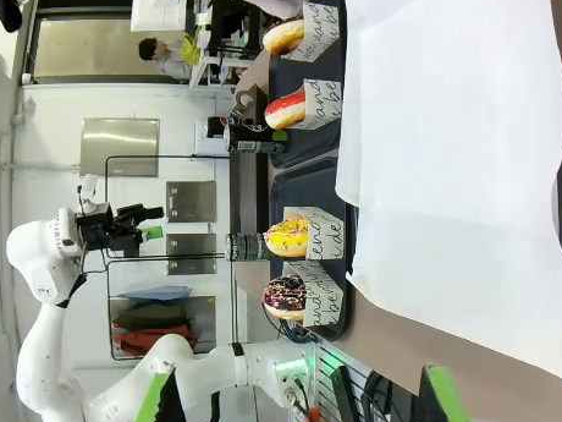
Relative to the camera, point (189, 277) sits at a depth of 3.855 m.
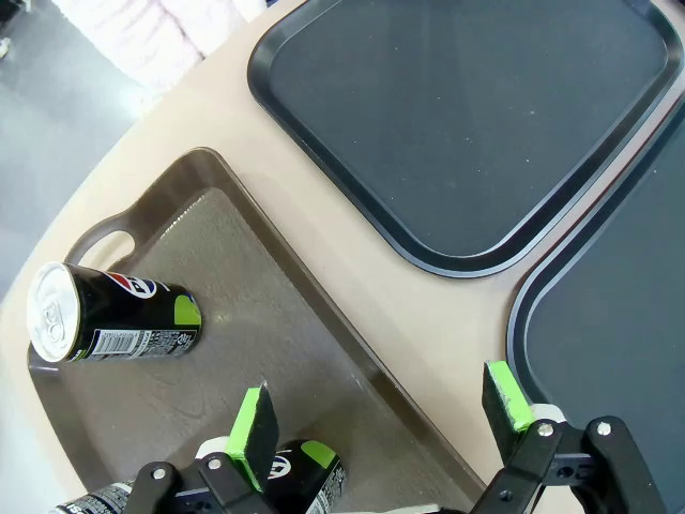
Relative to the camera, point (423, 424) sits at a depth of 0.223 m.
